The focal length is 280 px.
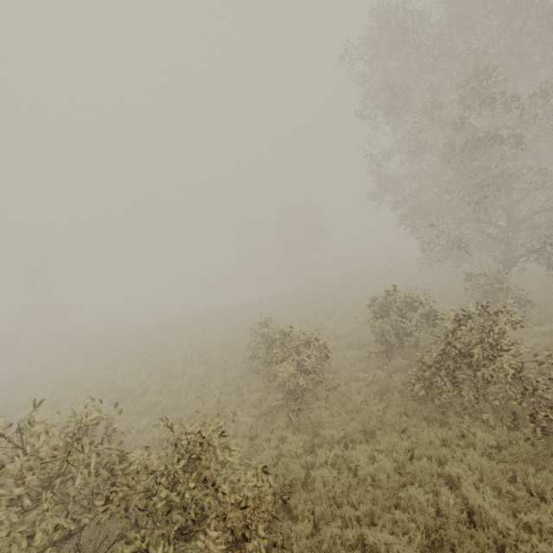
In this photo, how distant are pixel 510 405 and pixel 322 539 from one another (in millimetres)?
5994

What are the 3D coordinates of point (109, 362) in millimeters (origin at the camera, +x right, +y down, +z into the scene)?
(-10317, 5305, 17062)

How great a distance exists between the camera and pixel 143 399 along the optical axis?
11164 millimetres

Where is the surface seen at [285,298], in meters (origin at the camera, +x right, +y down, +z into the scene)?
(0.83, 2.02, 25.31)

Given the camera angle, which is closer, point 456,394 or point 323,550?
point 323,550

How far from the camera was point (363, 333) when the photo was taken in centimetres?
1474

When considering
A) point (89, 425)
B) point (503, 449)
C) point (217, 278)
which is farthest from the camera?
point (217, 278)

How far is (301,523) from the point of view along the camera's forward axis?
5285mm

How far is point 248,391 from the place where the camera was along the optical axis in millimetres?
10820

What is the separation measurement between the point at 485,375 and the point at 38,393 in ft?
59.6

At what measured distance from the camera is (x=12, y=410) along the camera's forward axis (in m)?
12.5

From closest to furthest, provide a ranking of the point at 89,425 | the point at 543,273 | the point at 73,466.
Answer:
the point at 73,466 → the point at 89,425 → the point at 543,273

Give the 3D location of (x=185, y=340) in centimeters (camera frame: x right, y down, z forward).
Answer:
(-593, 419, 1800)

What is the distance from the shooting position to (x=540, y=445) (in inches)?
238

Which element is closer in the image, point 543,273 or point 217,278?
point 543,273

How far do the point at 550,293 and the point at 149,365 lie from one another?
22739 millimetres

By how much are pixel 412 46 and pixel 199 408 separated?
714 inches

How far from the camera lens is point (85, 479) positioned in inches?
156

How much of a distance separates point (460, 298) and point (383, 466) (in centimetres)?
1354

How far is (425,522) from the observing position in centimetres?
500

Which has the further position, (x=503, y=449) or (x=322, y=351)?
(x=322, y=351)
